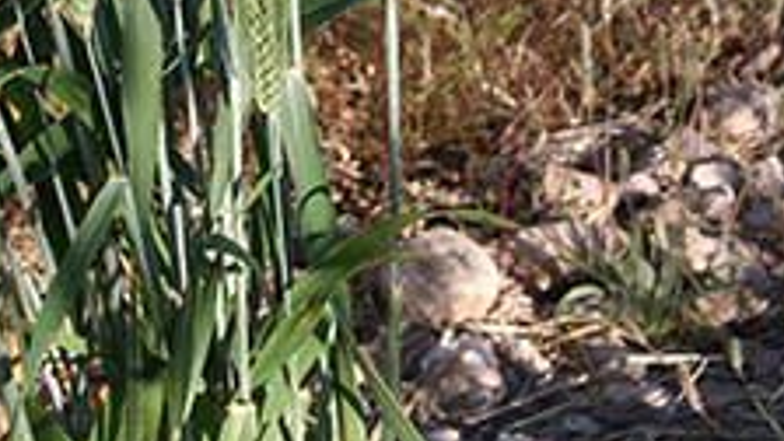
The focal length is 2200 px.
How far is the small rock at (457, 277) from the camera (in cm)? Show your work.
Endpoints: (397, 276), (504, 277)
Actual size ≈ 12.8 cm
Apparent size = √((504 - 397)² + (277 - 276)²) = 107 px
Distance = focal length × actual size / apparent size = 2200 × 12.8 / 107 = 263.2 cm
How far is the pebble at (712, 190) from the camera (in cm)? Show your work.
Endpoints: (712, 156), (712, 224)
Actual size ≈ 8.6 cm
Apparent size = 224 - 156 = 68 px
Distance = focal length × actual size / apparent size = 2200 × 8.6 / 68 = 278.2 cm
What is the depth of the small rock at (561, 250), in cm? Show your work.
Endpoints: (505, 247), (603, 247)
Actual size ≈ 12.0 cm
Apparent size = 603 - 505 = 98 px
Distance = focal length × actual size / apparent size = 2200 × 12.0 / 98 = 269.4 cm
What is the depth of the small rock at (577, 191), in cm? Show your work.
Endpoints: (539, 182), (613, 206)
Actual size ≈ 9.9 cm
Apparent size = √((613 - 539)² + (206 - 182)²) = 78 px
Distance = focal length × actual size / apparent size = 2200 × 9.9 / 78 = 279.2 cm
